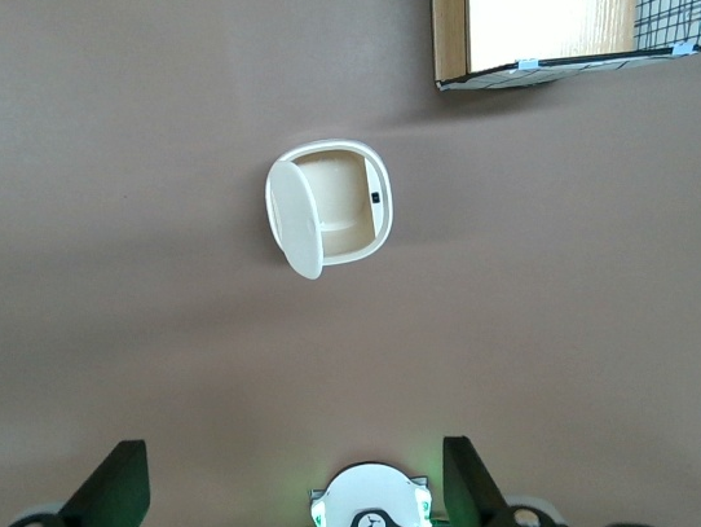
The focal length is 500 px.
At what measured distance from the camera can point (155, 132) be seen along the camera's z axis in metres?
0.632

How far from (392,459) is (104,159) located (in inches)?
23.84

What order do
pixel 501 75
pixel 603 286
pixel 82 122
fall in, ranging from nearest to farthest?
pixel 501 75, pixel 82 122, pixel 603 286

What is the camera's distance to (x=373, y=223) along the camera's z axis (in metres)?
0.536

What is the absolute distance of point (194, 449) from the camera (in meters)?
0.761

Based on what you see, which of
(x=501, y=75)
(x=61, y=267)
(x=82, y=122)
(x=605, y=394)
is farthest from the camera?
(x=605, y=394)

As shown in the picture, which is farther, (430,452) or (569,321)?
(430,452)

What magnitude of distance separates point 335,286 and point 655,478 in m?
0.611

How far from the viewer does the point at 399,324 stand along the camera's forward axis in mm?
721

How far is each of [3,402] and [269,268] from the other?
0.458 meters

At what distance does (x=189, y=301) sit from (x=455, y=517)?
62.8 centimetres

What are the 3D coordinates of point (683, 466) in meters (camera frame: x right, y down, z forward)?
(0.532, 0.325, 0.812)

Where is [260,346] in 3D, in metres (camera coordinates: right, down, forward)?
(-0.131, 0.120, 0.720)

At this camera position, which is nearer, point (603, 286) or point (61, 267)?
point (61, 267)

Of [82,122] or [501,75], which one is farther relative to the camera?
[82,122]

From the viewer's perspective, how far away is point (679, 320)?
741mm

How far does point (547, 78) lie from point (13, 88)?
64.5 centimetres

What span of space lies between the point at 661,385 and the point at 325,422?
51.4 centimetres

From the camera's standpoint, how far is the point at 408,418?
0.764 m

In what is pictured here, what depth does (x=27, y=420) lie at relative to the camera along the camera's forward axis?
734 millimetres

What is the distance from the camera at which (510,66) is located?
1.307 ft

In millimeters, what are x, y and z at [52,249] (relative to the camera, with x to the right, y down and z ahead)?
(-410, -20, 666)

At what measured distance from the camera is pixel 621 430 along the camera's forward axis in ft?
2.585
